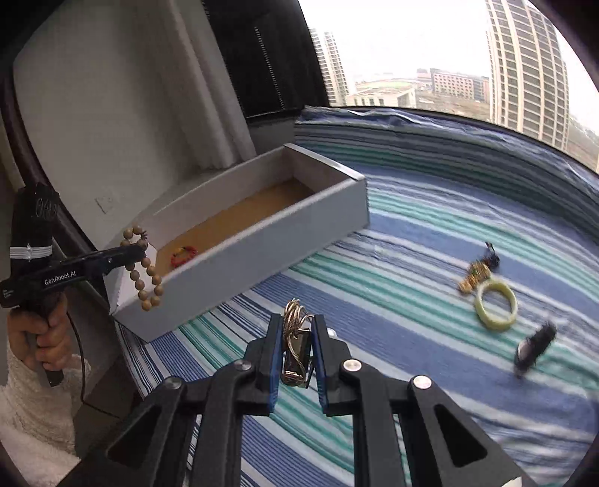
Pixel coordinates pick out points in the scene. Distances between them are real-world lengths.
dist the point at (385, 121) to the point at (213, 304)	23.6 inches
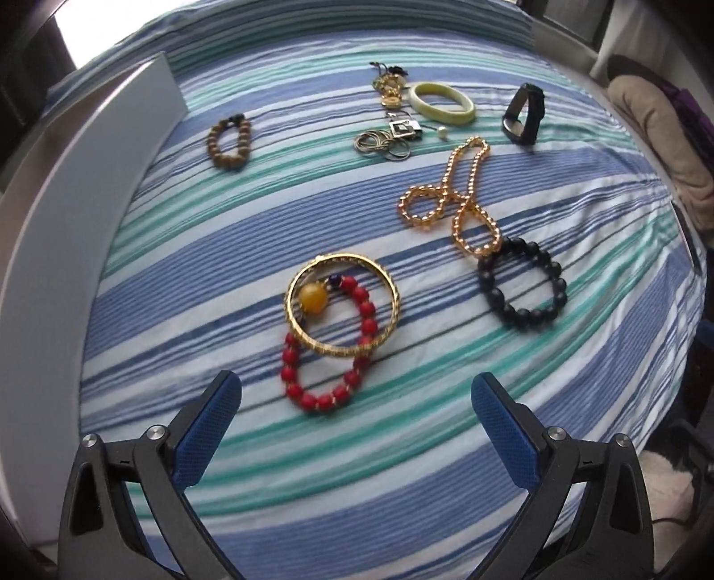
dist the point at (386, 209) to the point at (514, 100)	8.5 inches
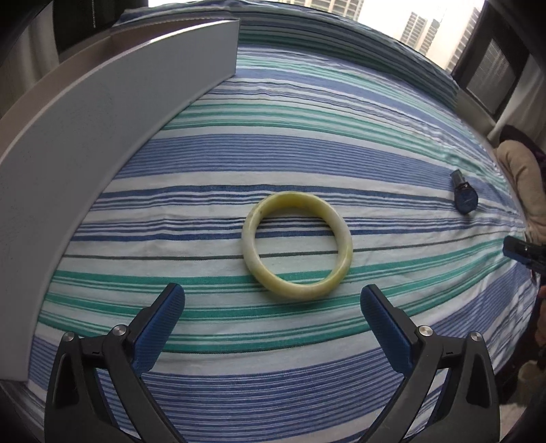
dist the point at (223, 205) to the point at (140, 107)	4.8 inches
